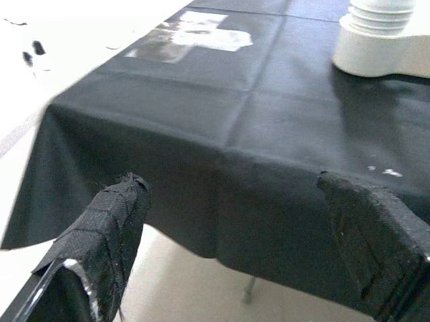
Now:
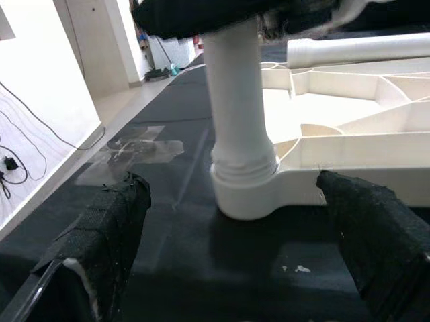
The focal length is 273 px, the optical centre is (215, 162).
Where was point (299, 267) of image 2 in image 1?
[388, 170]
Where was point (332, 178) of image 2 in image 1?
on the gripper
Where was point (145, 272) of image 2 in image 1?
[214, 147]
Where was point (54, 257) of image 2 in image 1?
on the gripper
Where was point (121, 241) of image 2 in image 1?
on the gripper
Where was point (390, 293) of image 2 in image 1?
on the gripper
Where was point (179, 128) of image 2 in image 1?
[244, 20]
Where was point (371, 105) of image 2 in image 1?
out of view
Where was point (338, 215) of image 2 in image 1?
on the gripper
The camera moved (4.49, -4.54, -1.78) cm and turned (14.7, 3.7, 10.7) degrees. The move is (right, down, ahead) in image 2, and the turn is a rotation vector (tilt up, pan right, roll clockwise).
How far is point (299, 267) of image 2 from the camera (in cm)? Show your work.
In image 1: (388, 170)
Lens distortion: small
Corrected for the turn = (388, 170) rotated by (-14.7, -3.7, -10.7) degrees = (373, 209)
Parallax in x = 373 - 299 = 74 px
Pixels from centre = 373 - 215 = 158 px
Depth = (focal length * move right - pixels from centre * move ahead) / parallax = (273 * 4.49 - 158 * (-1.78)) / 74 = (1225.77 - (-281.24)) / 74 = 1507.01 / 74 = 20.4 cm
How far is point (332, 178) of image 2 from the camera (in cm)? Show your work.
In image 1: it moves with the camera, so can't triangulate
Depth: about 9.8 cm
